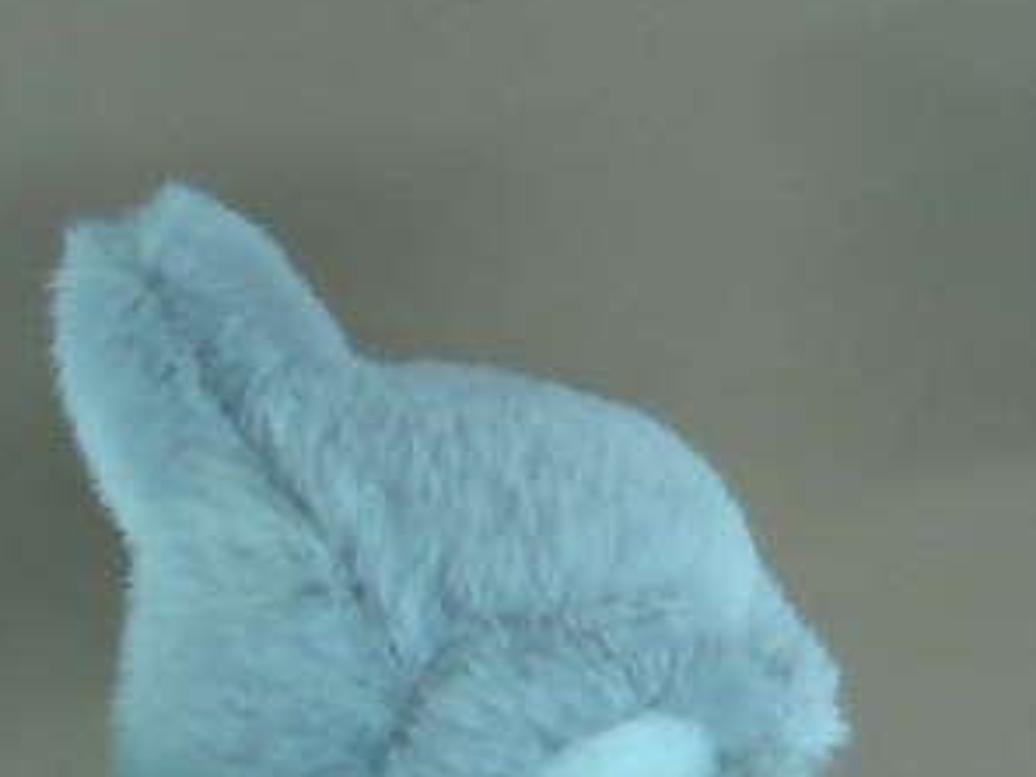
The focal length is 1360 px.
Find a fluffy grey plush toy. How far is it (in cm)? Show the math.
Pixel: (460, 638)
Opposite edges: (120, 660), (782, 598)
Size in pixels = √((782 − 120)² + (660 − 598)²) = 665 px
Real size ≈ 6.0 cm
Depth = focal length × real size ÷ size in pixels = 1360 × 6.0 ÷ 665 = 12.3 cm
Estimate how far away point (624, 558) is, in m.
0.12
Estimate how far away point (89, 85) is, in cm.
34.3
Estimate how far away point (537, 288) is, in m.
0.35
